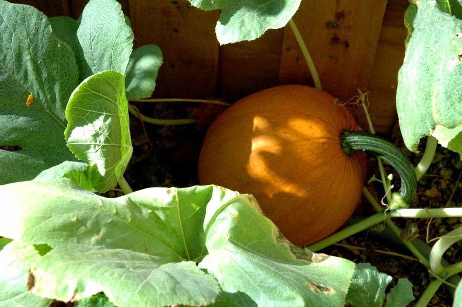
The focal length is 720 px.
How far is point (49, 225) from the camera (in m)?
0.88
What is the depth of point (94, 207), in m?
0.91
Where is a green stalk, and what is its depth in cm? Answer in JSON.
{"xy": [378, 158], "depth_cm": 122.6}
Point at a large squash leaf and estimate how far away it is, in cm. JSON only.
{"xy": [100, 127], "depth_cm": 99.6}
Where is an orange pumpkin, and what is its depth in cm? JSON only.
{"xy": [288, 159], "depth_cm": 115.7}
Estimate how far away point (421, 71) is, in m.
0.94
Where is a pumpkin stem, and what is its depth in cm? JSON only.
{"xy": [389, 157], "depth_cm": 117.5}
